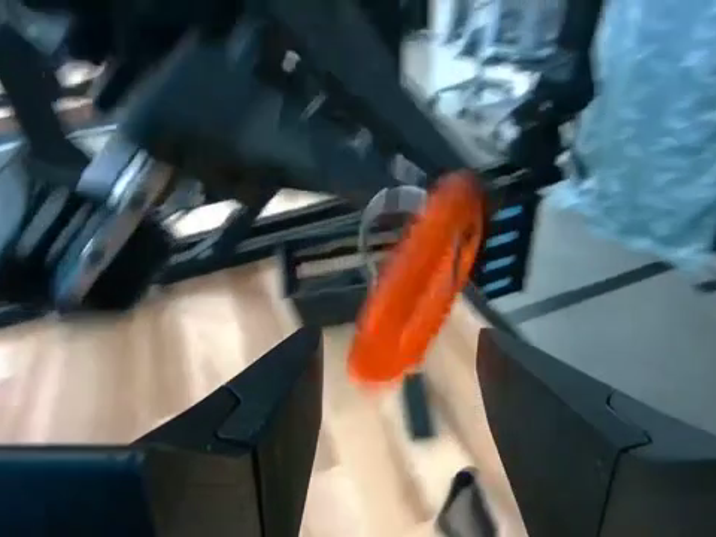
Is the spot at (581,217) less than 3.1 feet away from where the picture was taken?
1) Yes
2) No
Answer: 2) No
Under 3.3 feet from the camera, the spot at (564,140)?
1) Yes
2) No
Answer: 1) Yes
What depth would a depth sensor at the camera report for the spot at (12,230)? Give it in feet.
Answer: 0.4 feet
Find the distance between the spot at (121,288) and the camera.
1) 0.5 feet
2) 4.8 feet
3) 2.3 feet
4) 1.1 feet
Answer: 1) 0.5 feet
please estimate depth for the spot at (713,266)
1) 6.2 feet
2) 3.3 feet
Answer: 1) 6.2 feet
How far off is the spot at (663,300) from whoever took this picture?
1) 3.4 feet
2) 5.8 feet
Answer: 2) 5.8 feet
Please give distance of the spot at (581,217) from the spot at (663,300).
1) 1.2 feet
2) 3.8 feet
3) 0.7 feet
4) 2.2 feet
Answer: 4) 2.2 feet
